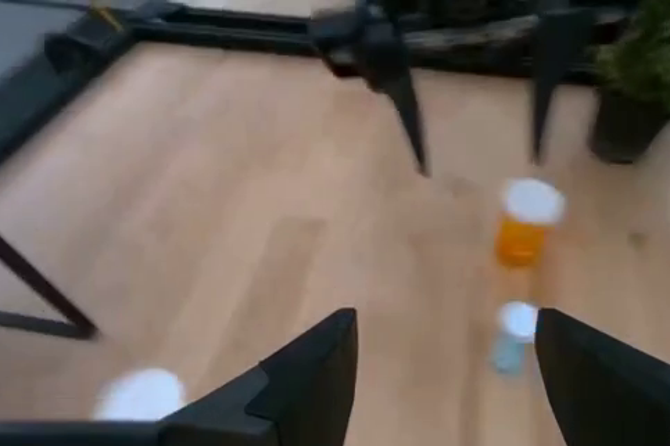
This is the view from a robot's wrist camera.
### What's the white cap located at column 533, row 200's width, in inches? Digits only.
1.8

